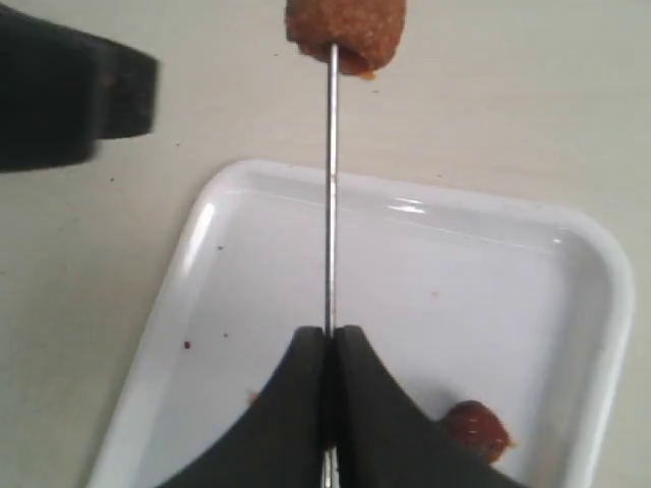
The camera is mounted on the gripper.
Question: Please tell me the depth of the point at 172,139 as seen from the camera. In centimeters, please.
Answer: About 29.4 centimeters.

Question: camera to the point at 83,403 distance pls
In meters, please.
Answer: 0.266 meters from the camera.

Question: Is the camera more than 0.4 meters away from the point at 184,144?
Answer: no

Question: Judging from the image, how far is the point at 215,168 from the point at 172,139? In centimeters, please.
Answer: Best guess: 4.2 centimeters.

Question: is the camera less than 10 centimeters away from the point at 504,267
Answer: no

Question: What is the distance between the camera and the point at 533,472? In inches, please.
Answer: The camera is 6.4 inches from the point at 533,472.

